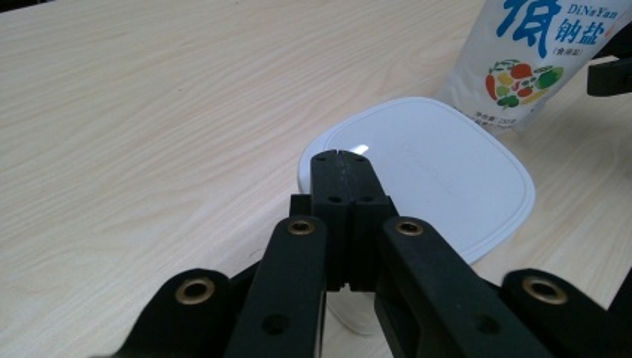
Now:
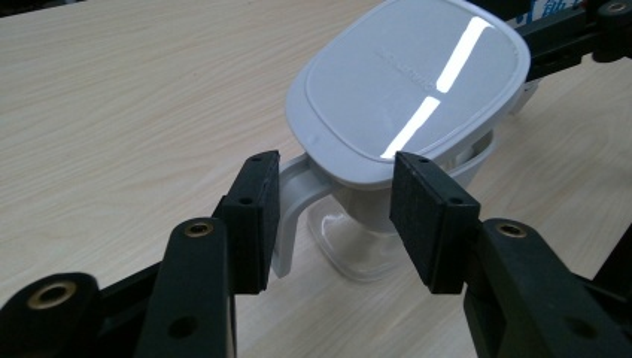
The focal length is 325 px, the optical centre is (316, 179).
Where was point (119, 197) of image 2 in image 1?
[102, 241]
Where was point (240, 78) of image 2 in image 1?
[230, 93]
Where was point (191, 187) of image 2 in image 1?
[180, 226]
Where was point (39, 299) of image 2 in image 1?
on the gripper
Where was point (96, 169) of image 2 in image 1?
[75, 207]
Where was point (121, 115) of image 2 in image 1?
[101, 141]
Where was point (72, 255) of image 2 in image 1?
[51, 313]
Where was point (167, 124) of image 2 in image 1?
[152, 151]
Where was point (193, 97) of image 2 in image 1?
[178, 118]
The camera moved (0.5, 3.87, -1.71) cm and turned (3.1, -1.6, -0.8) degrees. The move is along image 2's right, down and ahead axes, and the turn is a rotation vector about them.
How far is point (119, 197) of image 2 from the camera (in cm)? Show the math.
In image 1: (102, 241)
Lens distortion: small
Corrected for the turn = (102, 241) rotated by (-3.1, 1.6, 0.8) degrees = (111, 255)
Parallax in y = 255 - 197 = 58 px
Pixels from centre = 255 - 179 = 76 px
Depth = (focal length * move down - pixels from centre * move ahead) / parallax = (325 * 3.87 - 76 * (-1.71)) / 58 = (1257.75 - (-129.96)) / 58 = 1387.71 / 58 = 23.9 cm
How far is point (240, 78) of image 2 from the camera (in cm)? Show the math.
In image 1: (230, 93)
Lens distortion: small
Corrected for the turn = (230, 93) rotated by (-3.1, 1.6, 0.8) degrees = (242, 111)
Parallax in y = 111 - 78 = 33 px
Pixels from centre = 111 - 179 = -68 px
Depth = (focal length * move down - pixels from centre * move ahead) / parallax = (325 * 3.87 - (-68) * (-1.71)) / 33 = (1257.75 - 116.28) / 33 = 1141.47 / 33 = 34.6 cm
